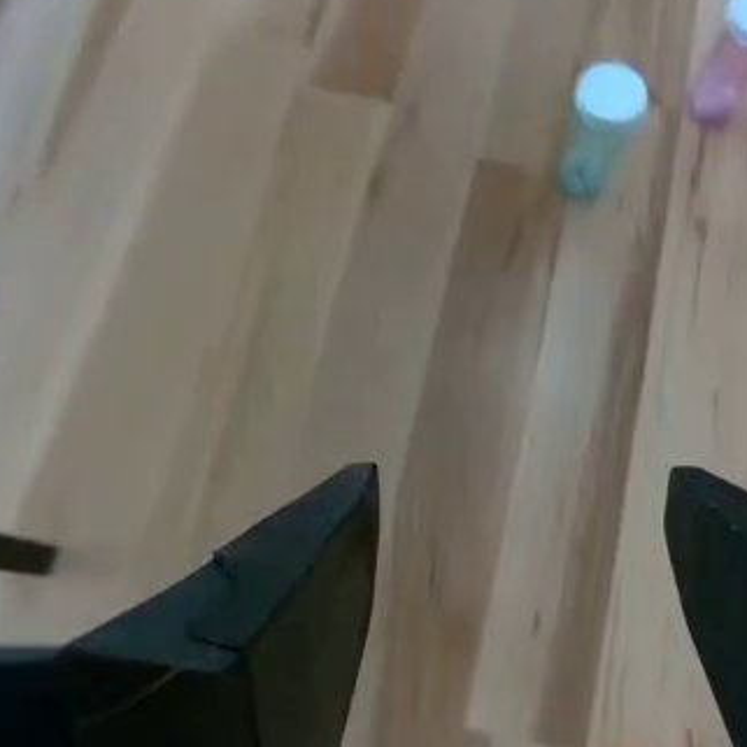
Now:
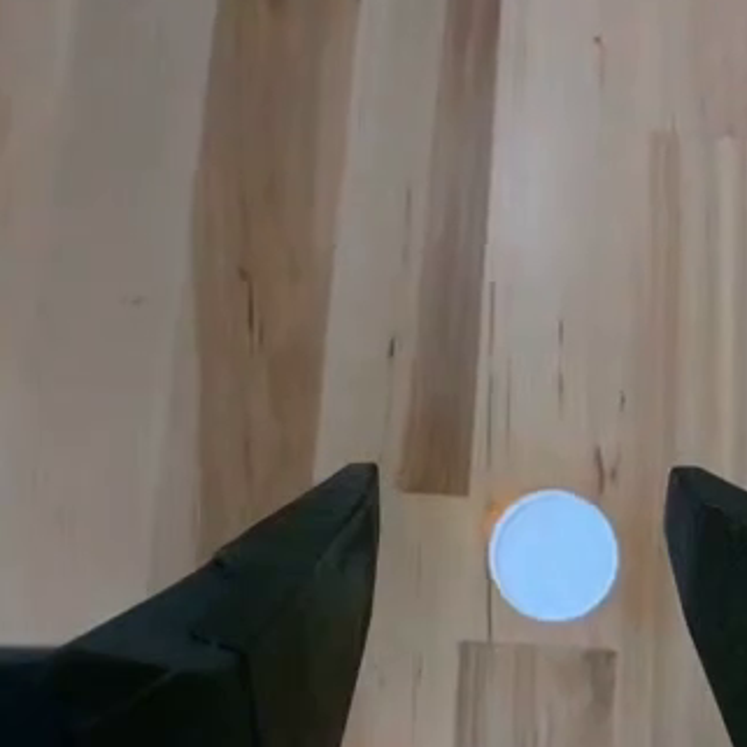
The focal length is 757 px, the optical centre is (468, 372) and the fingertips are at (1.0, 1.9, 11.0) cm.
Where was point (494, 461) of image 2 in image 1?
[607, 731]
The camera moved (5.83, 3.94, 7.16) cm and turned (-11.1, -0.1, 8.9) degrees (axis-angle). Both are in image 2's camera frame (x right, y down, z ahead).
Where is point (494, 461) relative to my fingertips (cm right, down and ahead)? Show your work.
In image 1: (607, 731)
Lens distortion: small
Corrected for the turn = (607, 731) rotated by (11.1, 0.1, -8.9) degrees = (639, 542)
Disparity in x = 639 - 494 = 145 px
Pixels from centre = 639 - 468 = 171 px
Depth = (focal length * move right - pixels from centre * move ahead) / disparity = (757 * 5.83 - 171 * 7.16) / 145 = (4413.31 - 1224.36) / 145 = 3188.95 / 145 = 22.0 cm
Right of the camera = (x - centre x) * depth / focal length = (494 - 468) * 22.0 / 757 = 0.8 cm
Down from the camera = (y - centre y) * depth / focal length = (461 - 372) * 22.0 / 757 = 2.6 cm
From the fingertips = (right, down, depth) - fingertips = (0.8, 2.6, 22.0) - (1.0, 1.9, 11.0) = (-0.2, 0.7, 11.0) cm
Is that point where the fingertips would close? no
